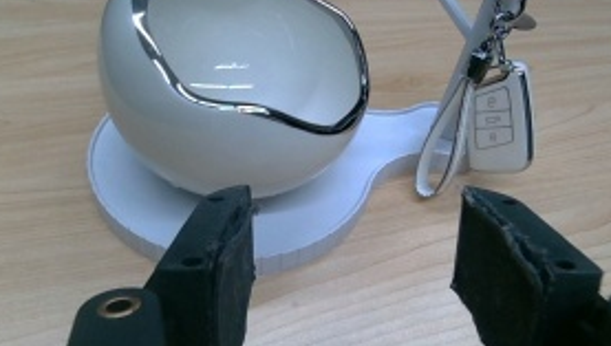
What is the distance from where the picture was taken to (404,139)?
1.049ft

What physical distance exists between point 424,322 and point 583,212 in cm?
14.9

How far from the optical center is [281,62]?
0.291 meters

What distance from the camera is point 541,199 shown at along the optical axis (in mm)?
313

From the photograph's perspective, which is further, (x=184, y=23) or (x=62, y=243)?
(x=184, y=23)

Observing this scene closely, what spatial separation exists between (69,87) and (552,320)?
0.346 metres

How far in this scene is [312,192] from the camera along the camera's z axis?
0.905ft

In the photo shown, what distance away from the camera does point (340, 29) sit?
0.273m

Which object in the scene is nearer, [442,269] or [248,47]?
[442,269]

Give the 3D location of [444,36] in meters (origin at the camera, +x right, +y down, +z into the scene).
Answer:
(0.133, -0.130, 0.461)

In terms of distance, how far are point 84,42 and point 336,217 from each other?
25.7cm

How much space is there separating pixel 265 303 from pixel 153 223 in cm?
7.1

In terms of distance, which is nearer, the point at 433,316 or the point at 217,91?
the point at 433,316

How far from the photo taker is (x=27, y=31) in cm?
38.4

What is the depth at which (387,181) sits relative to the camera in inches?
12.11

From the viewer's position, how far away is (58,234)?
250mm

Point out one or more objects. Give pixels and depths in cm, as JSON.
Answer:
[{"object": "white car key fob", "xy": [499, 124], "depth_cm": 28.1}]

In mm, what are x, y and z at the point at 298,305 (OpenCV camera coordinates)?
(-3, 66, 237)
